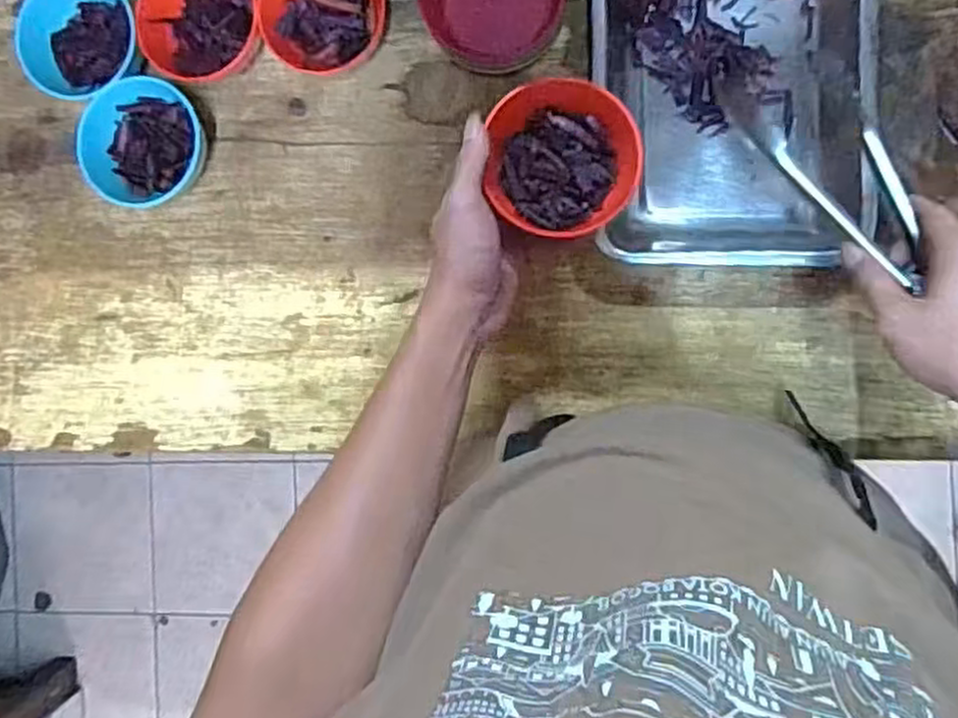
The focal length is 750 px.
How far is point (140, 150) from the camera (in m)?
0.656
